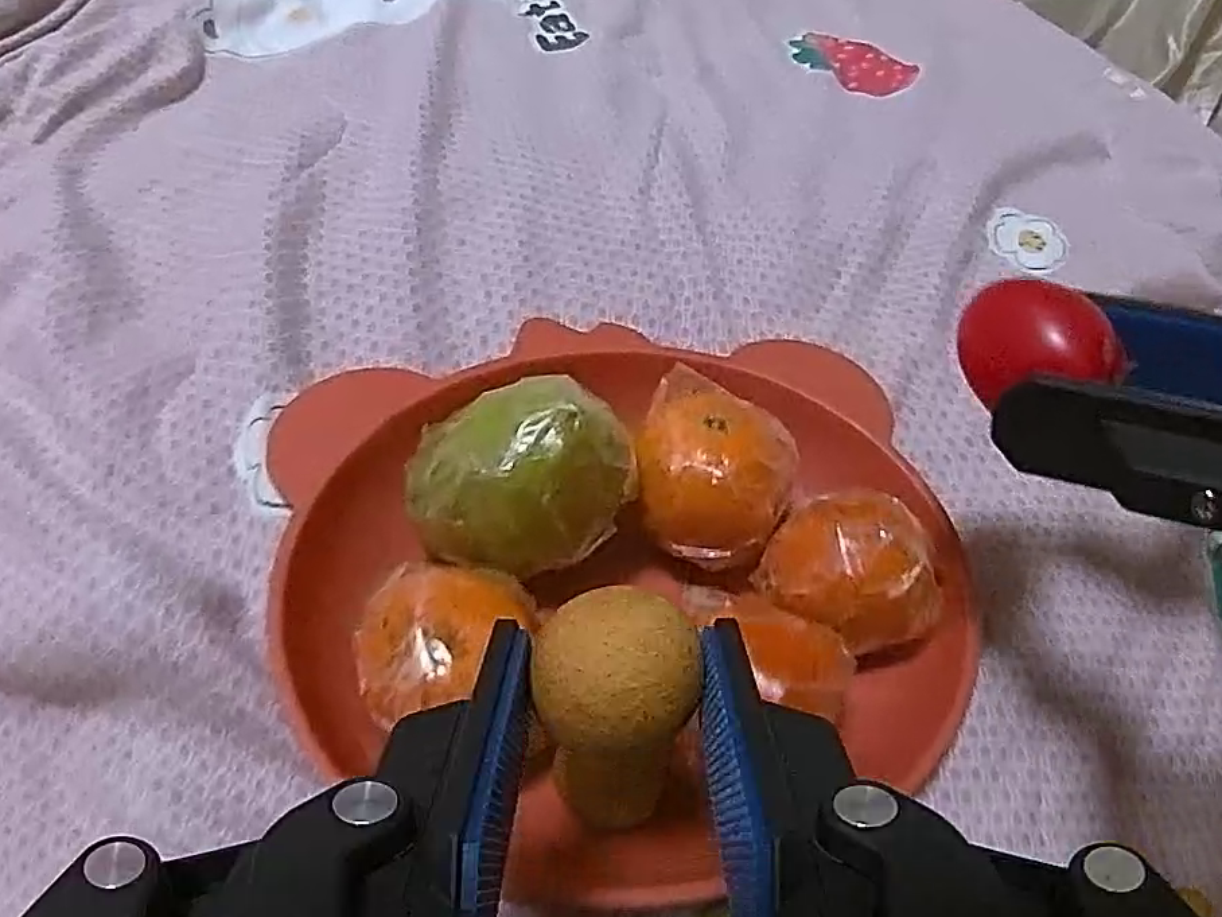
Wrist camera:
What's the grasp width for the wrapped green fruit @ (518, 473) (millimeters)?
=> 50 mm
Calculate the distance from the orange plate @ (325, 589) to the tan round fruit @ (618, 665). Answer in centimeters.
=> 8 cm
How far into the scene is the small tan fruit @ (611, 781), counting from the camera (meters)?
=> 0.14 m
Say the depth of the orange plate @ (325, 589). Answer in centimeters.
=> 17 cm
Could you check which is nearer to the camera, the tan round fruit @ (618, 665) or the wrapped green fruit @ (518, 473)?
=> the tan round fruit
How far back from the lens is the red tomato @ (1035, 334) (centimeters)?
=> 13 cm
